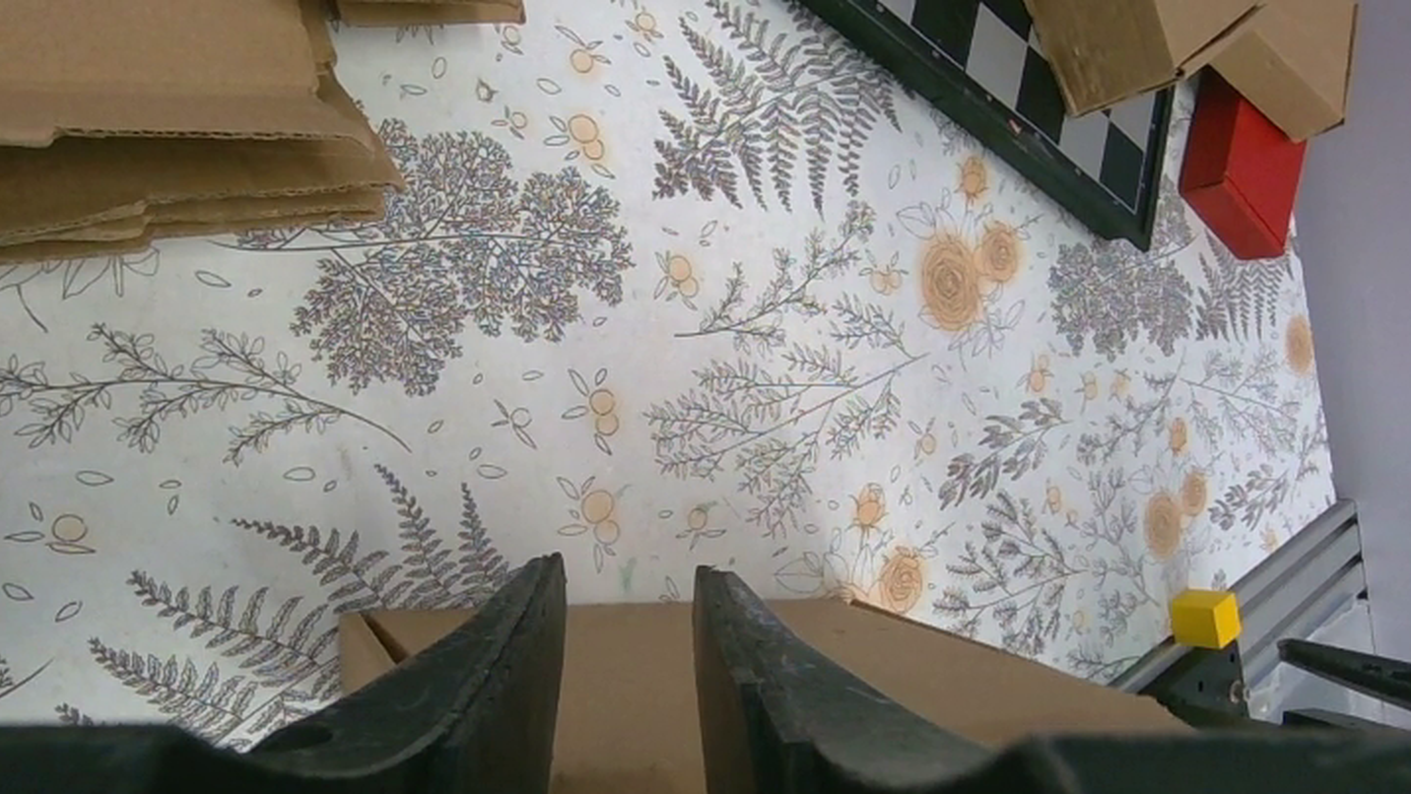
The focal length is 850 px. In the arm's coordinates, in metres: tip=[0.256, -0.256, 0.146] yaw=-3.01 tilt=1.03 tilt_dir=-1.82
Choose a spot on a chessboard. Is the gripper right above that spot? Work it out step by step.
Chessboard: at (958, 48)
Where the gripper would land: (406, 557)
Error right in the image ≈ 0.230 m
Error up in the image ≈ 0.219 m
Image right, in the arm's axes = (cos(yaw), sin(yaw)) = (cos(-3.01), sin(-3.01)) = (-0.991, -0.131)
Image up, in the arm's axes = (-sin(yaw), cos(yaw)) = (0.131, -0.991)
Move = error right × image right + error up × image up = 0.230 × (-0.991, -0.131) + 0.219 × (0.131, -0.991) = (-0.199, -0.247) m
New position = tip + move = (0.256, -0.256) + (-0.199, -0.247) = (0.057, -0.503) m
Length of the move = √((-0.199)² + (-0.247)²) = 0.317 m
Lined up (within 0.02 m)? 0.317 ≥ 0.02, so no
